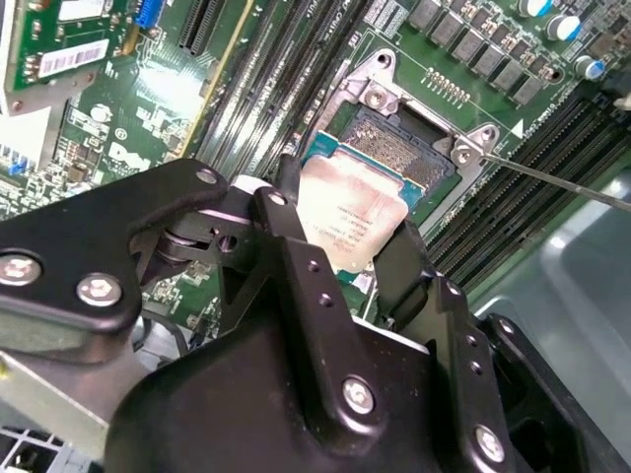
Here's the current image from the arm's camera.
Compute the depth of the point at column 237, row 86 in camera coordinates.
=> approx. 16.0cm
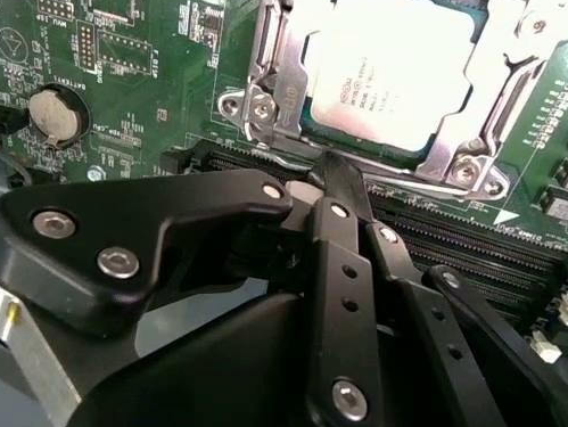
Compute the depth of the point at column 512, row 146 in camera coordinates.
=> approx. 14.1cm
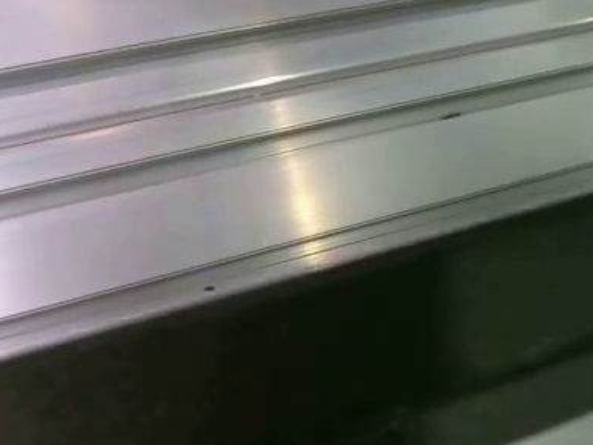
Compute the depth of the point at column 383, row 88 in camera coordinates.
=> approx. 23.0cm
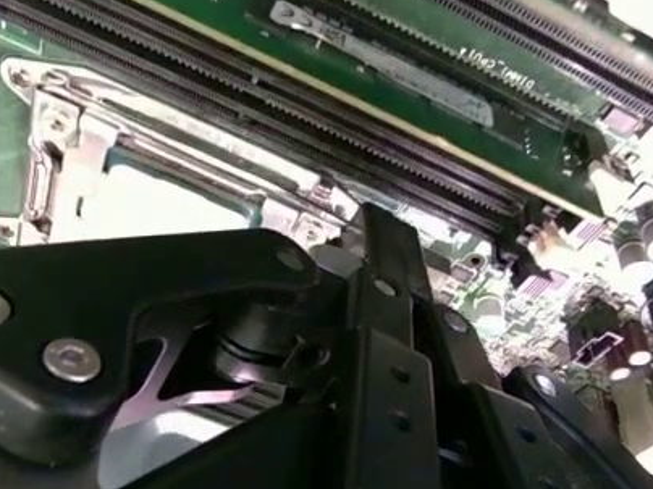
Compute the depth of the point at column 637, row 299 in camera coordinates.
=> approx. 17.6cm
